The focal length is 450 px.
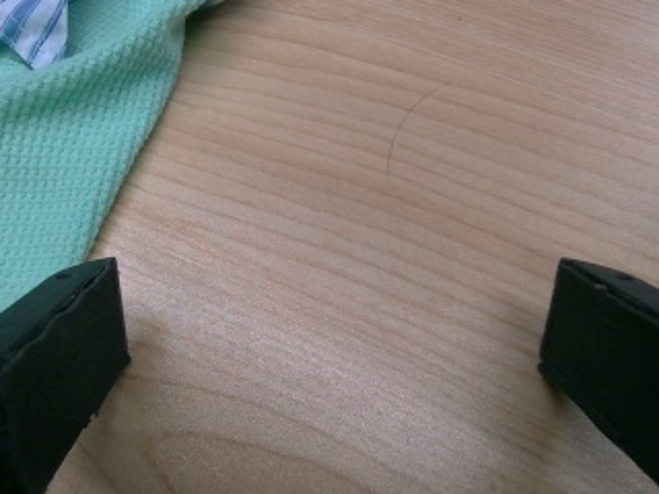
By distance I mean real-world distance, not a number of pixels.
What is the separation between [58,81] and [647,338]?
0.134 m

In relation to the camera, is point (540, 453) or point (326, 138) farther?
point (326, 138)

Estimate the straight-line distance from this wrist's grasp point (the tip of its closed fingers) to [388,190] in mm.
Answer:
26

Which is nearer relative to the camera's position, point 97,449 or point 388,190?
point 97,449

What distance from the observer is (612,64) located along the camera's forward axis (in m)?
0.144

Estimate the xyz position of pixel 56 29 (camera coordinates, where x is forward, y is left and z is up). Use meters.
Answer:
(0.123, 0.079, 0.063)

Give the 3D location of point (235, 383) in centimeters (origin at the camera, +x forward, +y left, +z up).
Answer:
(9.3, 2.0, -2.9)

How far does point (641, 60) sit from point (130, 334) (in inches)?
6.59

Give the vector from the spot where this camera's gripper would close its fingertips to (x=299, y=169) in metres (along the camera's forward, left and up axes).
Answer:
(0.006, 0.008, 0.027)

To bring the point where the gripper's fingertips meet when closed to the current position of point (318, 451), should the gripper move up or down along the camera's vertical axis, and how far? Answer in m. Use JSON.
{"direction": "down", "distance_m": 0.034}

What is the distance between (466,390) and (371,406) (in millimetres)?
20

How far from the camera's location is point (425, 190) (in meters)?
0.118

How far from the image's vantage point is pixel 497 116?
13.2 cm

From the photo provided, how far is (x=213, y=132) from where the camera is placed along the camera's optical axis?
0.403 feet

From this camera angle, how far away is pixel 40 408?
5.7cm

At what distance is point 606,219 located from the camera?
11.8 centimetres

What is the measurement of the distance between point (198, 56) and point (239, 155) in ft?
0.137

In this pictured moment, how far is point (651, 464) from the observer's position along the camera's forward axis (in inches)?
2.62

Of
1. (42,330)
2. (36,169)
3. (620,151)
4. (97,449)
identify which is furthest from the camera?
(620,151)

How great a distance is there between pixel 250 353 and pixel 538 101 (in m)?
0.109

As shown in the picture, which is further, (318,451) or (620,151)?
(620,151)

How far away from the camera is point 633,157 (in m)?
0.128

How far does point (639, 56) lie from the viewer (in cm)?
14.6

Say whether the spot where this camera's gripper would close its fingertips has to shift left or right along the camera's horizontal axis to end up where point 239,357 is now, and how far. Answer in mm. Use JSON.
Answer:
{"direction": "left", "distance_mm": 19}

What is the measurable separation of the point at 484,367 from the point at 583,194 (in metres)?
0.056

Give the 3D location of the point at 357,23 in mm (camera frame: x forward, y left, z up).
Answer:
(147, -9, 73)

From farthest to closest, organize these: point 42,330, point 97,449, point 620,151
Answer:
point 620,151 > point 97,449 > point 42,330
